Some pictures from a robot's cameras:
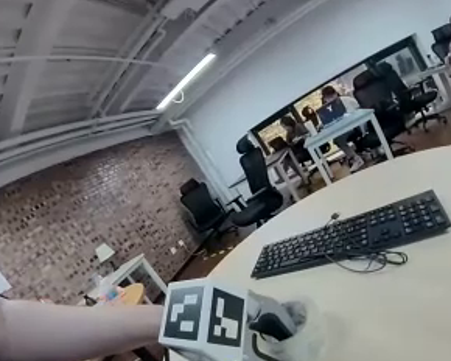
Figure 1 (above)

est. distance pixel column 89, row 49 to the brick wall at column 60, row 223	1.93 m
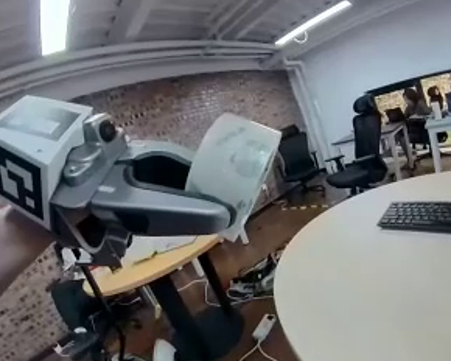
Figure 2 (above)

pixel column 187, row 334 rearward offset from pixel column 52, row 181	0.94 m
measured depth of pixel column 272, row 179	3.95 m
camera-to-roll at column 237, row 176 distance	0.17 m
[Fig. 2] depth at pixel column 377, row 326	0.27 m
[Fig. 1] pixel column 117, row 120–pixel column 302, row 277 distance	3.53 m
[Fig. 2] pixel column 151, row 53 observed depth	2.58 m
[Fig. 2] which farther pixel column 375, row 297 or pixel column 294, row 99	pixel column 294, row 99
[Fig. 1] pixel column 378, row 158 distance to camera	3.08 m
